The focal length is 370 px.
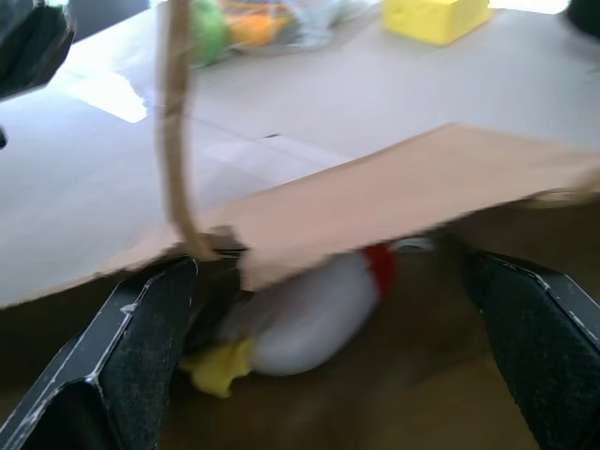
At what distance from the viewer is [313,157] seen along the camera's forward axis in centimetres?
29.6

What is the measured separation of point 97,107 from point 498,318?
0.44m

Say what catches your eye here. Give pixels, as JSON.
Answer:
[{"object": "white plush chicken", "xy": [309, 314]}]

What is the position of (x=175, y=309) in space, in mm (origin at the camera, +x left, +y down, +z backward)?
(27, 19, -82)

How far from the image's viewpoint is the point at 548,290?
0.226 ft

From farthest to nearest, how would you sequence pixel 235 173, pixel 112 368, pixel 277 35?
pixel 277 35 > pixel 235 173 > pixel 112 368

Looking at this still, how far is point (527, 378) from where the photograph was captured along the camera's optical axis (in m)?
0.07

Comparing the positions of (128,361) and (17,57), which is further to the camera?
(17,57)

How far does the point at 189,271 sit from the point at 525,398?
0.08m

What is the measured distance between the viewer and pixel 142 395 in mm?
65

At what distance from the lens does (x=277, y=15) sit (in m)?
0.41

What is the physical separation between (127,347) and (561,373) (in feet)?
0.24

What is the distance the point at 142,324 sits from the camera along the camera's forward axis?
67 millimetres

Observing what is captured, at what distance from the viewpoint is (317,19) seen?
0.41 m

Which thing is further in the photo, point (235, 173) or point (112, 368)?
point (235, 173)

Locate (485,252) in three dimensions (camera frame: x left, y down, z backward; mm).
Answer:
(-47, 7, -91)

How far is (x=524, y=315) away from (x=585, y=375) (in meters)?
0.01

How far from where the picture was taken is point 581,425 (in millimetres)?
61
